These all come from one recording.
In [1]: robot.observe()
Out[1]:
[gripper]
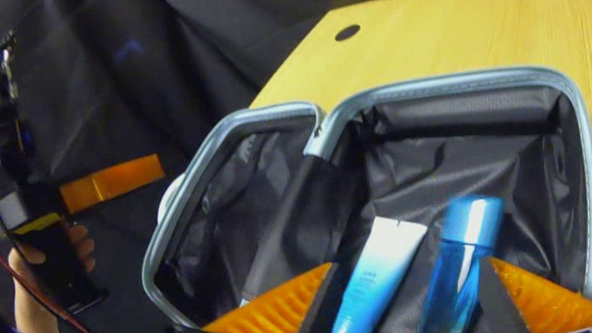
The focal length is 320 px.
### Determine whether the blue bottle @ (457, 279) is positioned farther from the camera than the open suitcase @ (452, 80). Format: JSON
{"value": false}

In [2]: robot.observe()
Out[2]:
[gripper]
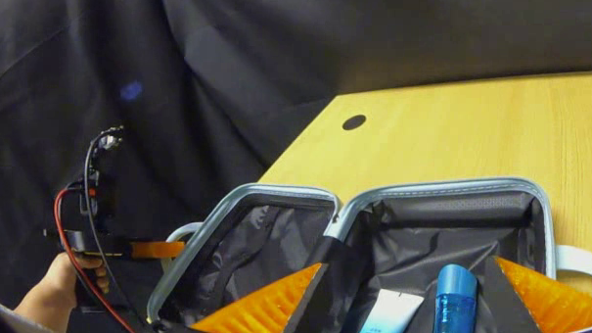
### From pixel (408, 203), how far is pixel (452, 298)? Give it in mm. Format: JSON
{"value_mm": 135}

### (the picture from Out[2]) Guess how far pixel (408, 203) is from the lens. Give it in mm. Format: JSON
{"value_mm": 338}

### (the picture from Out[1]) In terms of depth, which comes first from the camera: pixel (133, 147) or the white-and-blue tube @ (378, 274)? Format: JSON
{"value": "white-and-blue tube @ (378, 274)"}

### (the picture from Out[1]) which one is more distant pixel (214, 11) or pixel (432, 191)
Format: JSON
{"value": "pixel (214, 11)"}

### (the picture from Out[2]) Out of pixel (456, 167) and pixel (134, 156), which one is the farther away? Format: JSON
{"value": "pixel (134, 156)"}

